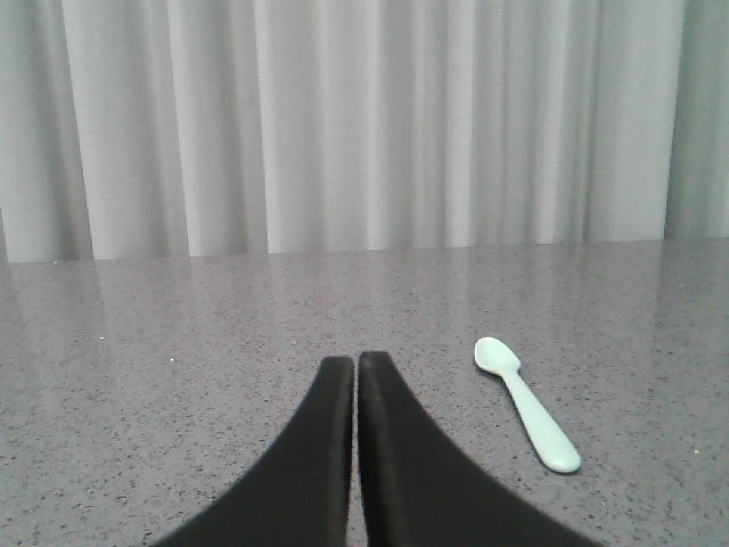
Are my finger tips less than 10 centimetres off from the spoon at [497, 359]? no
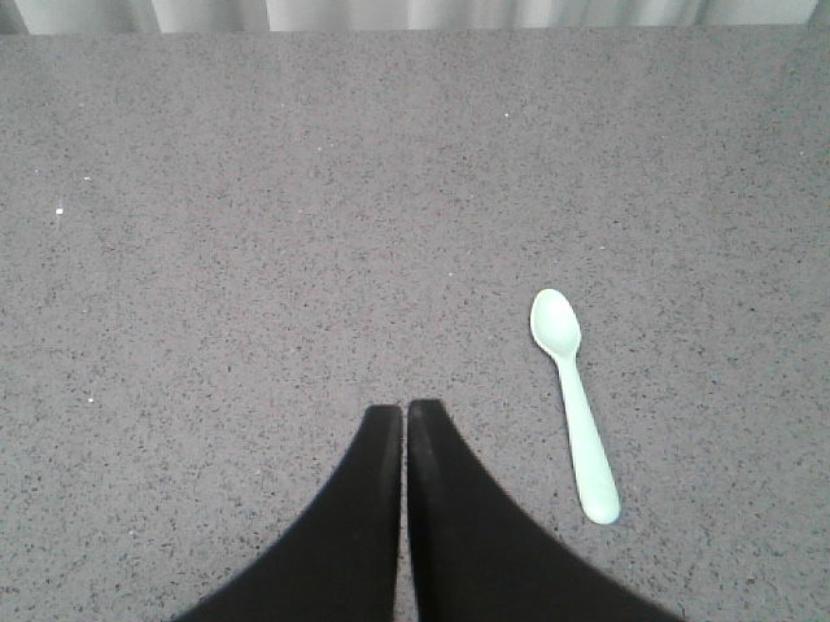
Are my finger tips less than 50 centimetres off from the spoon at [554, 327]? yes
